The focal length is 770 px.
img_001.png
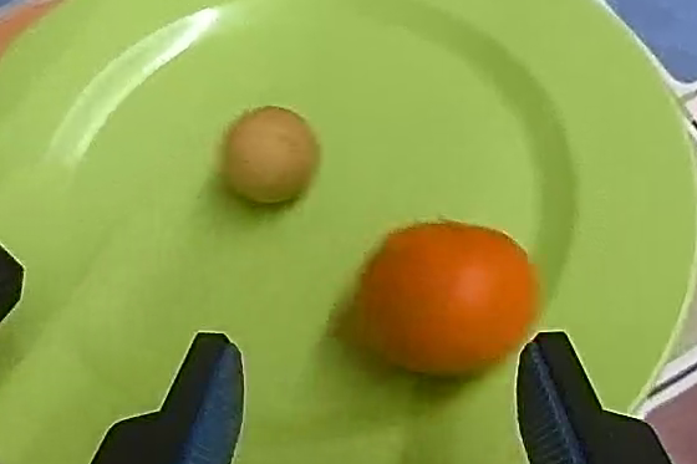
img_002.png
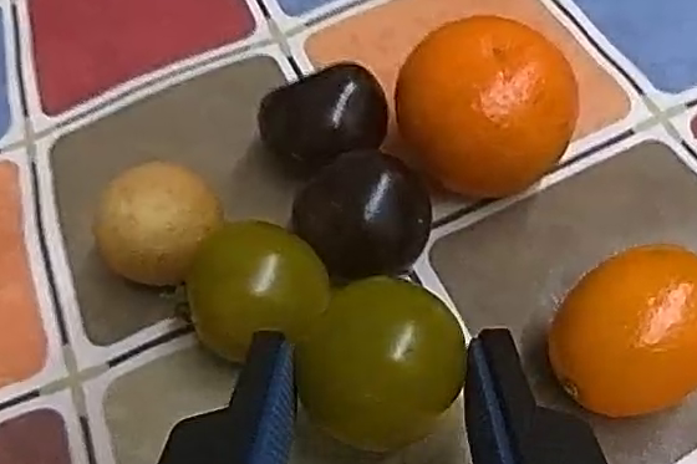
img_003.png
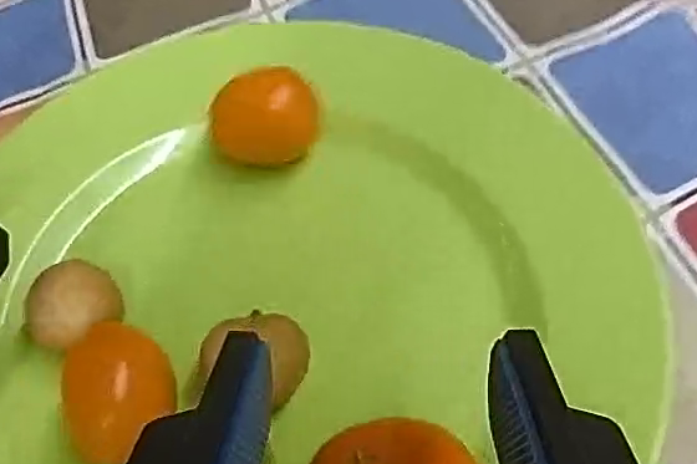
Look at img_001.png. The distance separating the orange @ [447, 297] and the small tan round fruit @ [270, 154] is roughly 7.0 cm.
